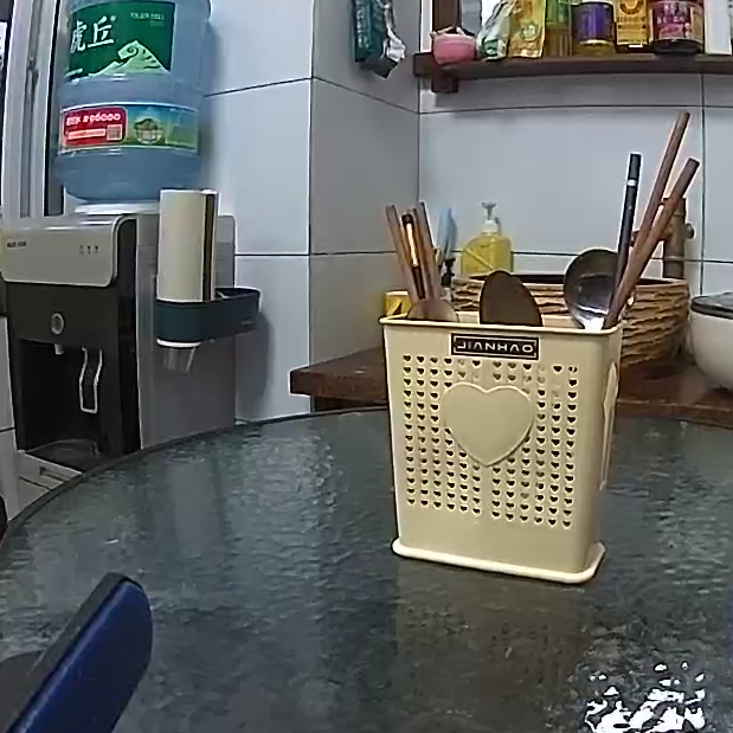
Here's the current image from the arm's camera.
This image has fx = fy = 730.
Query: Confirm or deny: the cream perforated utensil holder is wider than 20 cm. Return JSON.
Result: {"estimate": false}
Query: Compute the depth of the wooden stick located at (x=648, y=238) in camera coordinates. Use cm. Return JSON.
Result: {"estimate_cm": 42.3}
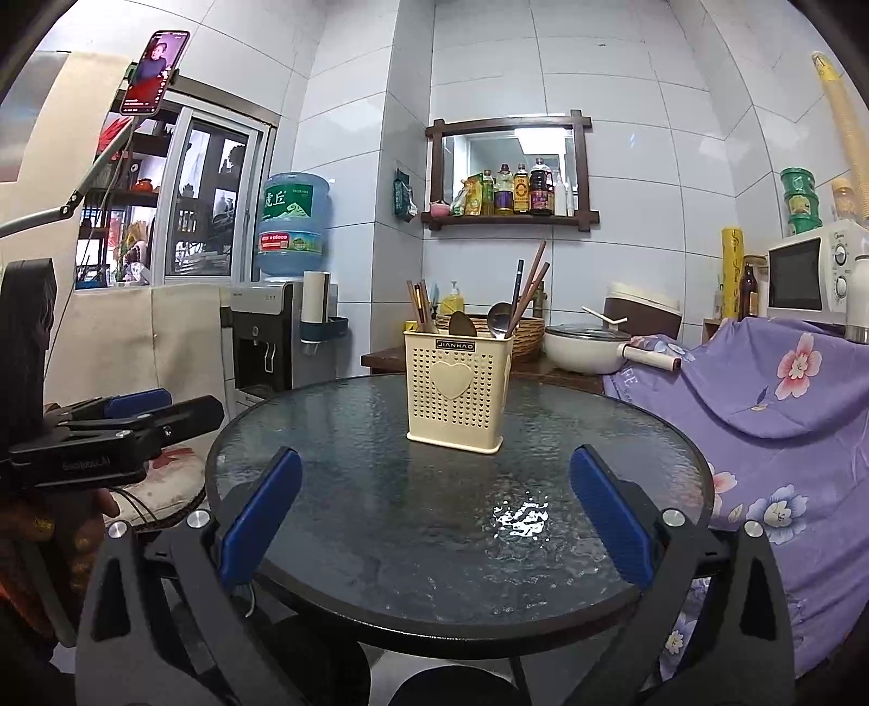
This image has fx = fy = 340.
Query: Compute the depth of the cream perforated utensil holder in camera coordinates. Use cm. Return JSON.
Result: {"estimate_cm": 43.0}
